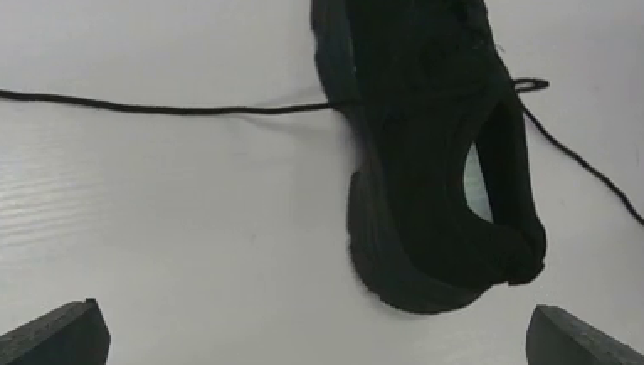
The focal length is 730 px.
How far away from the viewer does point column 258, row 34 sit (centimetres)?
Around 45.6 cm.
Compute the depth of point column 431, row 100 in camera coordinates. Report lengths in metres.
Around 0.413 m.
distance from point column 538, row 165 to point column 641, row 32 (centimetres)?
Around 16.9 cm.
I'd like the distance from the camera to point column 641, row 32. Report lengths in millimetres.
Around 613 mm.
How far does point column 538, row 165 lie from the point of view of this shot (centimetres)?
Around 54.4 cm.
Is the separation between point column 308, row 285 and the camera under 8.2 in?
No.
